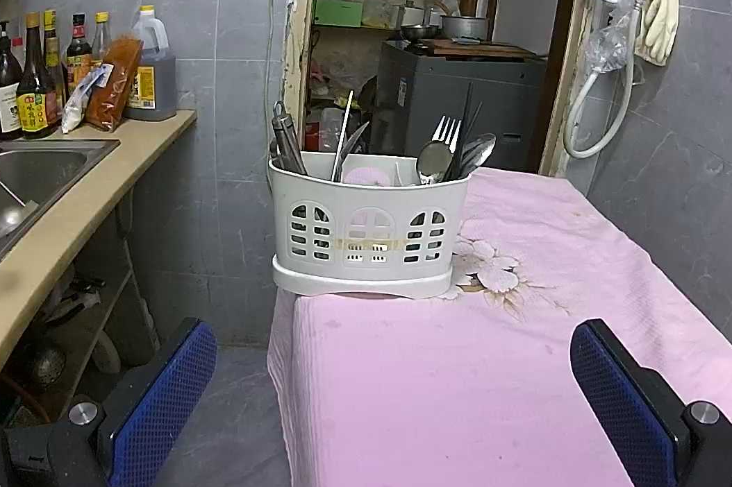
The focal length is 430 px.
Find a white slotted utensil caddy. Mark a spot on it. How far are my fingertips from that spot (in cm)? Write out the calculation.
Where the fingertips would meet: pixel (394, 312), depth ~ 13.1 cm
White slotted utensil caddy: pixel (344, 238), depth ~ 38.4 cm
Forward = object depth - fingertip depth = 38.4 - 13.1 = 25.3 cm
Right of the fingertips ~ -4.5 cm
Down from the fingertips ~ -0.1 cm
Total distance = sqrt(forward**2 + right**2 + down**2) = sqrt(25.3**2 + (-4.5)**2 + (-0.1)**2) = 25.7 cm
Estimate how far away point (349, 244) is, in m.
0.39
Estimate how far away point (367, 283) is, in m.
0.41
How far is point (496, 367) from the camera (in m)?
0.35
